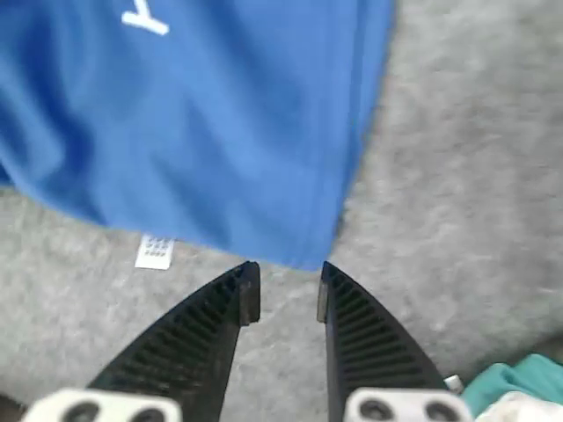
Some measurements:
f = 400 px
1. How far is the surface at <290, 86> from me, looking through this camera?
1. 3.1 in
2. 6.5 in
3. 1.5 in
2
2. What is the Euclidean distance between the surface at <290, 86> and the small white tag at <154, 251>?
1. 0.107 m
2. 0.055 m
1
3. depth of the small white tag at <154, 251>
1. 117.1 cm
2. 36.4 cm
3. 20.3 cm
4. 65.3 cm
3
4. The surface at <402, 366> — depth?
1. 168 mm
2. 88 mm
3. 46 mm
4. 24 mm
2
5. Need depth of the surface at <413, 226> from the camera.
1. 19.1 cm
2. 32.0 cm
1
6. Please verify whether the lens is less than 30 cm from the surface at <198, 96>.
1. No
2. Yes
2
